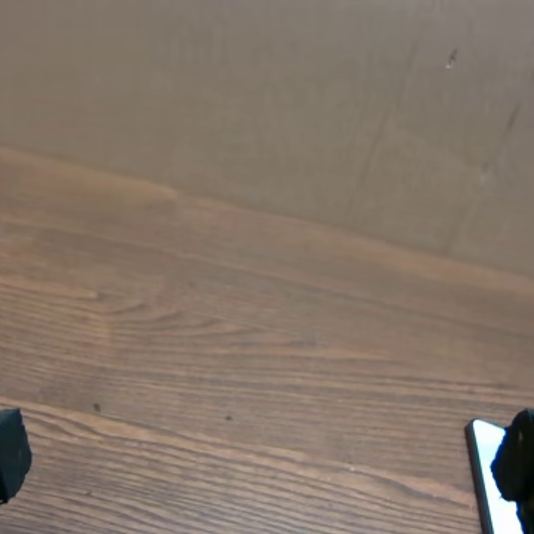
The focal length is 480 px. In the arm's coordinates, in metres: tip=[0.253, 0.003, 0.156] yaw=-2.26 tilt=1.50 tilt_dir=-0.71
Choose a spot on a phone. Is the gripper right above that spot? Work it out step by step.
Phone: pixel (485, 435)
Going straight down, the gripper lands: below the picture
Gap right in the picture ≈ 0.226 m
Gap up in the picture ≈ 0.174 m
Picture right, in the arm's axes = (cos(yaw), sin(yaw)) = (cos(-2.26), sin(-2.26)) = (-0.636, -0.772)
Picture up, in the arm's axes = (-sin(yaw), cos(yaw)) = (0.772, -0.636)
Move = gap right × picture right + gap up × picture up = 0.226 × (-0.636, -0.772) + 0.174 × (0.772, -0.636) = (-0.009, -0.285) m
Target = tip + move = (0.253, 0.003) + (-0.009, -0.285) = (0.244, -0.282) m
Length of the move = √((-0.009)² + (-0.285)²) = 0.285 m
Lined up (within 0.02 m)? 0.285 ≥ 0.02, so no
